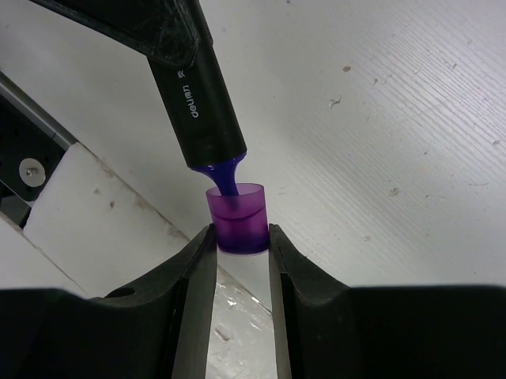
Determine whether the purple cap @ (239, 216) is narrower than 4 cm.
Yes
